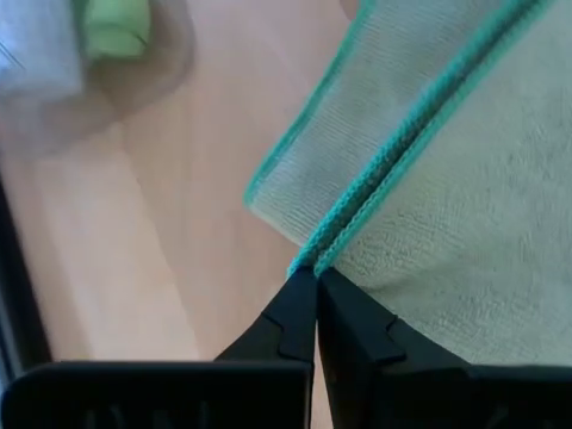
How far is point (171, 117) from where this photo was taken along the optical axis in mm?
212

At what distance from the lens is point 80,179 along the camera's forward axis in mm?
230

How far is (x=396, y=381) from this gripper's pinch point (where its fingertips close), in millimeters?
59

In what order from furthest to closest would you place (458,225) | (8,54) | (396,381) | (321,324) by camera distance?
(8,54), (458,225), (321,324), (396,381)

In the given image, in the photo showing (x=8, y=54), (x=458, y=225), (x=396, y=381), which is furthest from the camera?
(x=8, y=54)

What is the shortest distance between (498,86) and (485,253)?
61mm

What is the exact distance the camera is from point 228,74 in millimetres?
202

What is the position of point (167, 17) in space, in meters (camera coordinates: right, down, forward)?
(-0.067, -0.111, 0.217)

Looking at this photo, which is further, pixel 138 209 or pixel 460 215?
pixel 138 209

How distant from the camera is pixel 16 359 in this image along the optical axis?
0.223 m

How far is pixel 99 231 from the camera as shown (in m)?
0.223

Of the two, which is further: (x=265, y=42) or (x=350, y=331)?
(x=265, y=42)

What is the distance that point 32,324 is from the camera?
23.1cm

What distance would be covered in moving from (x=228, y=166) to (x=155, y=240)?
0.191ft

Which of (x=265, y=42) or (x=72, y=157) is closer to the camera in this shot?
(x=265, y=42)

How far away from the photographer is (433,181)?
138 mm

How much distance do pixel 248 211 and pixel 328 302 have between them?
116mm

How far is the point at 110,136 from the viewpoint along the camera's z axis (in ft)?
0.737

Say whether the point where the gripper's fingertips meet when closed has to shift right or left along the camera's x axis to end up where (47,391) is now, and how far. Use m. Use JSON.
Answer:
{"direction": "left", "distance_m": 0.031}

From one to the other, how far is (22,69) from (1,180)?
0.337 feet

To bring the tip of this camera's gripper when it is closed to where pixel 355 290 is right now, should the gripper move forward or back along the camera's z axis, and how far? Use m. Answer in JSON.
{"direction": "back", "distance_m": 0.022}

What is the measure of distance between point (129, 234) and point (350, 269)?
13.9 cm

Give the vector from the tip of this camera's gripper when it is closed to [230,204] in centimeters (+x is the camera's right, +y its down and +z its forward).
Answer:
(-3.8, -2.5, 8.8)

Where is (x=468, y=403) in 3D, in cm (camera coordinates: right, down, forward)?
(1.7, 1.7, 3.5)

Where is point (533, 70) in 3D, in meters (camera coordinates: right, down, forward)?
(0.089, -0.052, 0.139)

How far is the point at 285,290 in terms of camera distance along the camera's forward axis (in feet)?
0.285
